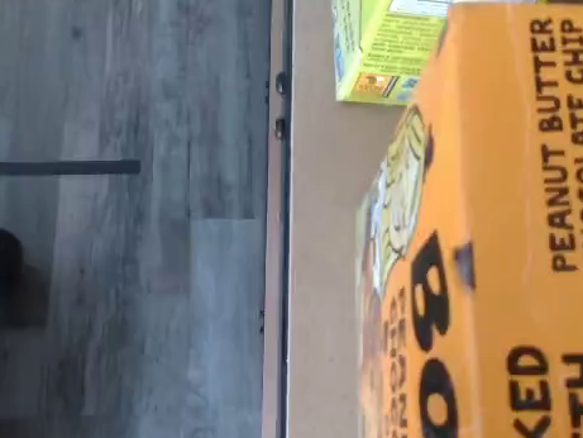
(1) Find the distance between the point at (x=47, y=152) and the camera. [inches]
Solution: around 40.7 inches
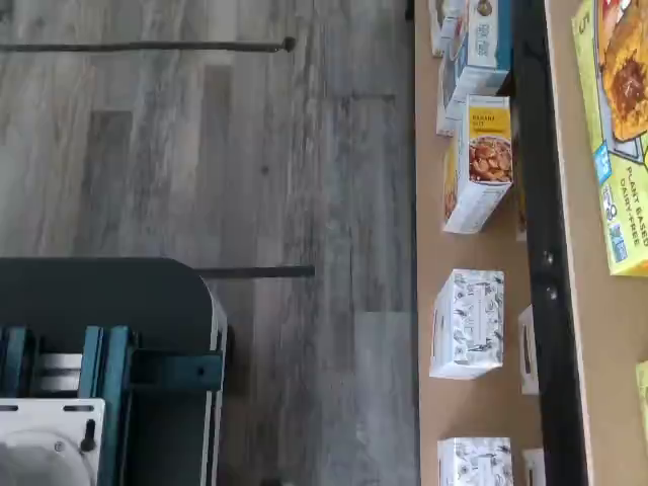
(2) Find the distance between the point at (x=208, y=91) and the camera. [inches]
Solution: around 45.0 inches
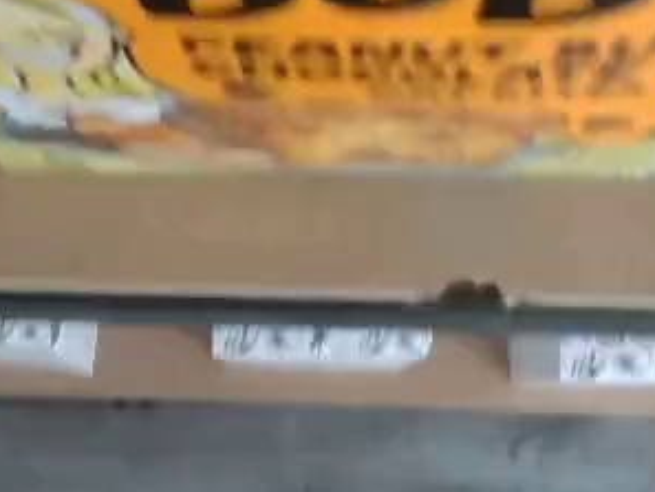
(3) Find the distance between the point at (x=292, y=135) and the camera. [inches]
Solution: around 9.1 inches
